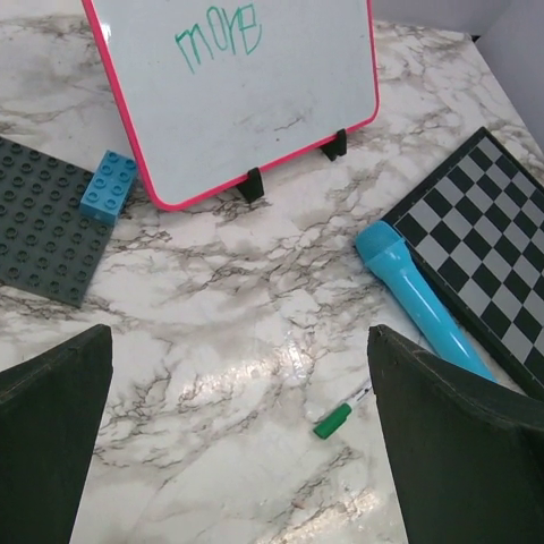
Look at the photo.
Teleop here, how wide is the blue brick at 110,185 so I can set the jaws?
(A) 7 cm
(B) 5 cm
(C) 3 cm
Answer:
C
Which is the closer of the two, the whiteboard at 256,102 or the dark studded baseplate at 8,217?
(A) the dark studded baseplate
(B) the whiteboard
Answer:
A
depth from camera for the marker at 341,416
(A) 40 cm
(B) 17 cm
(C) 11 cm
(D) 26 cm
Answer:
A
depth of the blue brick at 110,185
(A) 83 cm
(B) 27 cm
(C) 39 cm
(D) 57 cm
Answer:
C
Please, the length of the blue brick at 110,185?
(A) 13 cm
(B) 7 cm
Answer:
B
